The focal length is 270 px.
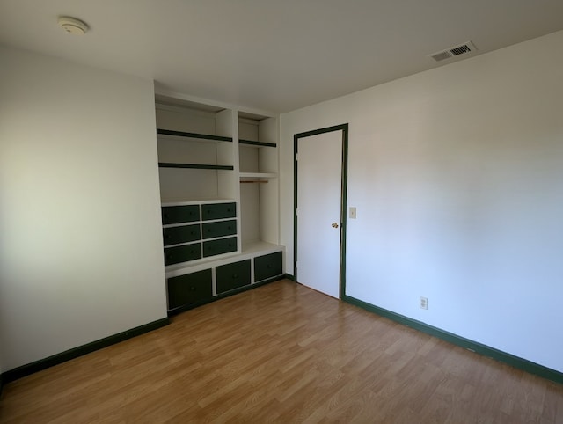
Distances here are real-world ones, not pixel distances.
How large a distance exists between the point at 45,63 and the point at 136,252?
167 cm

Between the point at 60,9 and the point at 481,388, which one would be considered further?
the point at 481,388

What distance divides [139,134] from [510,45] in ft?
10.3

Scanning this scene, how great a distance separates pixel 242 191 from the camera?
4.29 m

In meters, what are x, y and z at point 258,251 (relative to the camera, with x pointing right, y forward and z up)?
(-0.33, 3.90, -0.56)

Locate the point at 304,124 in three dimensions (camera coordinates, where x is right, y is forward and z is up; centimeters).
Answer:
(32, 370, 119)

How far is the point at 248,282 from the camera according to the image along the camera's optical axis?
12.4ft

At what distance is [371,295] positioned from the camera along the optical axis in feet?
10.3

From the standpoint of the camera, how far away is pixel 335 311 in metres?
3.16

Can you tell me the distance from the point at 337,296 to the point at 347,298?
0.16 m

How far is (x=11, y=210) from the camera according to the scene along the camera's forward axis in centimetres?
203

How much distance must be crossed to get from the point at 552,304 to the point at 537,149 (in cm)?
115

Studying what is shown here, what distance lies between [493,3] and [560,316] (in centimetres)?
214

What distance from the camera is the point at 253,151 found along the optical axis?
14.3 feet

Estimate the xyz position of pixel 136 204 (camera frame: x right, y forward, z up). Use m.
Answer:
(-1.38, 2.61, 0.07)

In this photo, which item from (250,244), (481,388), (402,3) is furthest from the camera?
(250,244)

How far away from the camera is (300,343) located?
2539mm

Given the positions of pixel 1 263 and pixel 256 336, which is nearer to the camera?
pixel 1 263

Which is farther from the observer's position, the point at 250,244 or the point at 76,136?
the point at 250,244

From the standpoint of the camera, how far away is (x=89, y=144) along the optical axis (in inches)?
91.5

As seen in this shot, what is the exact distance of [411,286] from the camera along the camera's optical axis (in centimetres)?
277

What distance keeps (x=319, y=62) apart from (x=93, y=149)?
2.07m

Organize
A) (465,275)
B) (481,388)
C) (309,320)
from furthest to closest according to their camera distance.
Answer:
(309,320), (465,275), (481,388)
